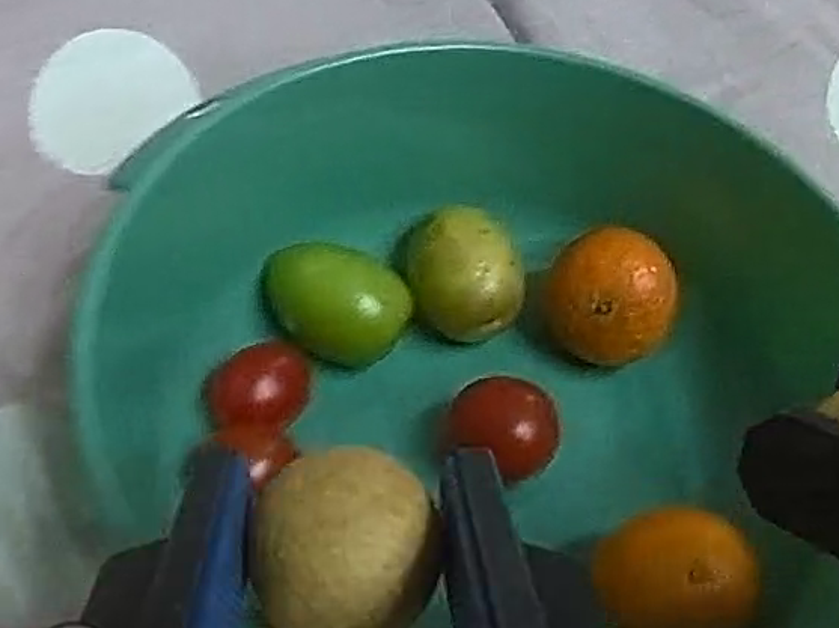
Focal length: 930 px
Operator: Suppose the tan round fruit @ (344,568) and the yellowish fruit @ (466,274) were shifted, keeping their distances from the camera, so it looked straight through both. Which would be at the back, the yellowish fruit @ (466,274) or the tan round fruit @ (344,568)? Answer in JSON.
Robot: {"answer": "the yellowish fruit"}
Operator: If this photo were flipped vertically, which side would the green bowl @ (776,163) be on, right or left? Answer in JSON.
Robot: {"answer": "right"}
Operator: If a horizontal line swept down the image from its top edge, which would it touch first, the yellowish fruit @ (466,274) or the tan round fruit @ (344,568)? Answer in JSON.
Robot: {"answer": "the yellowish fruit"}
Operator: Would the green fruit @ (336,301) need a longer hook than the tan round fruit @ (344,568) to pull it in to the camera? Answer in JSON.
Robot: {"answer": "yes"}
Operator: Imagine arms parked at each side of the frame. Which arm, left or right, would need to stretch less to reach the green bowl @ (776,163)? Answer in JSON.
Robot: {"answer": "right"}
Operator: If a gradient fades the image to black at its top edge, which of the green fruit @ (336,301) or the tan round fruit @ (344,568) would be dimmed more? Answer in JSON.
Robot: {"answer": "the green fruit"}
